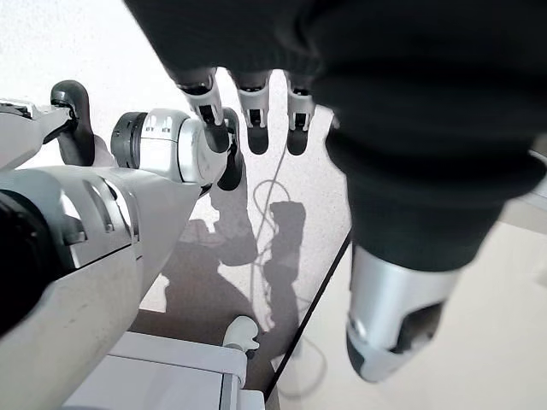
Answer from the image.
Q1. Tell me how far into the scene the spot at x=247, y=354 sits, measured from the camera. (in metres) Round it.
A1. 0.79 m.

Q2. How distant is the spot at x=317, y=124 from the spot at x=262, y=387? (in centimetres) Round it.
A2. 84 cm.

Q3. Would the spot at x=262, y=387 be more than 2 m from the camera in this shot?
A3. No.

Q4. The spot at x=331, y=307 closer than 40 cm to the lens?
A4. No.

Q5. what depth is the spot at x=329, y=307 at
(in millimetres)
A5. 812 mm.

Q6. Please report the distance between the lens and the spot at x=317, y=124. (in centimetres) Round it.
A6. 66 cm.

